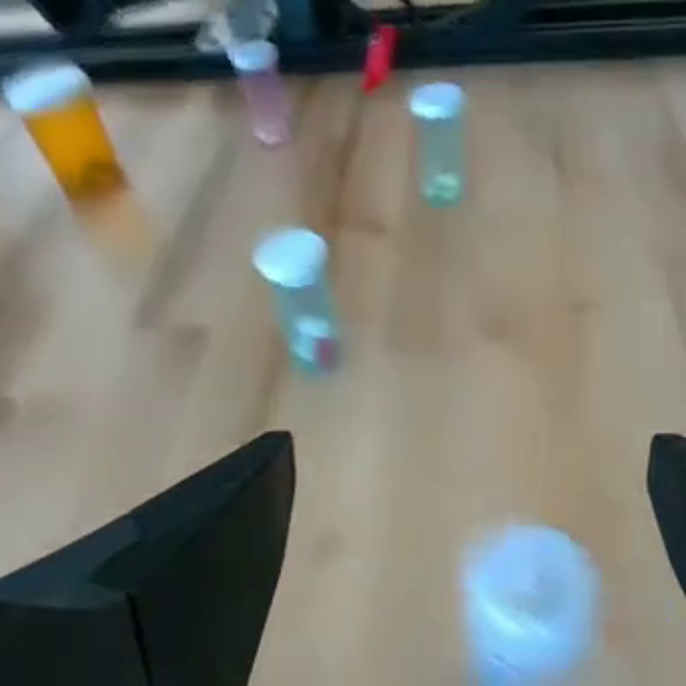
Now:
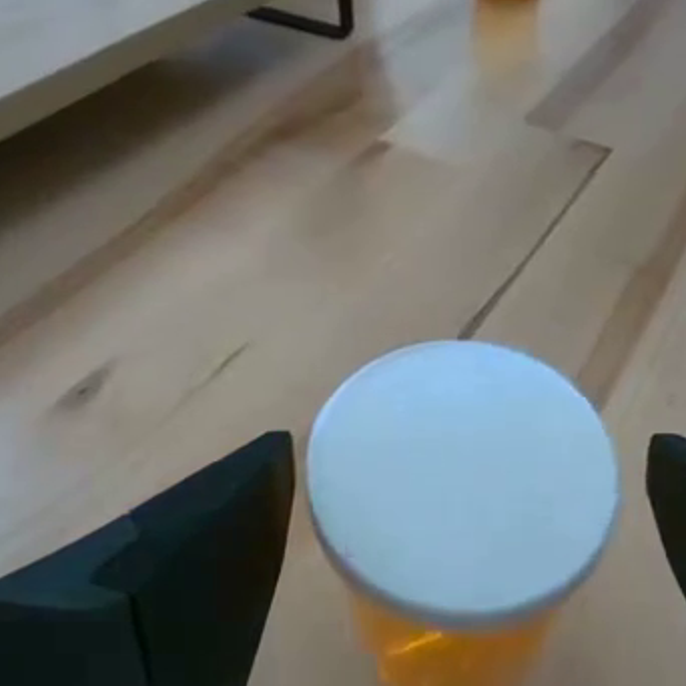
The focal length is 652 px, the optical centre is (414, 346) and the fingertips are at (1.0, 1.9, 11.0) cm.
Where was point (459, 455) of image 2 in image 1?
out of view
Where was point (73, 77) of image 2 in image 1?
out of view
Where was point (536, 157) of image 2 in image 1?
[151, 356]
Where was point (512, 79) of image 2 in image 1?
[123, 275]
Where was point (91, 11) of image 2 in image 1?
out of view
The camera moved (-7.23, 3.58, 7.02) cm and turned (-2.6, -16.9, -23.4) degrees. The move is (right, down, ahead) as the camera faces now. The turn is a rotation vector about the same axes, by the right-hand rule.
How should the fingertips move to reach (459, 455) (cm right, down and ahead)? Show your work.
Same point in image 1: out of view, so can't triangulate
Depth by eye ≈ 9.1 cm
Right of the camera = (x - centre x) · depth / focal length = (459 - 414) · 9.1 / 652 = 0.6 cm
Down from the camera = (y - centre y) · depth / focal length = (455 - 346) · 9.1 / 652 = 1.5 cm
From the fingertips = (right, down, depth) - fingertips = (0.6, 1.5, 9.1) - (1.0, 1.9, 11.0) = (-0.4, -0.4, -1.9) cm
Would the fingertips close on that exact spot? maybe
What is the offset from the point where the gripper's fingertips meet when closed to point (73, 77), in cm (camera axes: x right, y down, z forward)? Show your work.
Same point in image 1: out of view, so can't triangulate
Depth by eye ≈ 22.3 cm
Right of the camera ≈ -11.8 cm
Down from the camera ≈ -9.3 cm
From the fingertips = (right, down, depth) - fingertips = (-11.8, -9.3, 22.3) - (1.0, 1.9, 11.0) = (-12.8, -11.2, 11.3) cm
Would the fingertips close on that exact spot? no
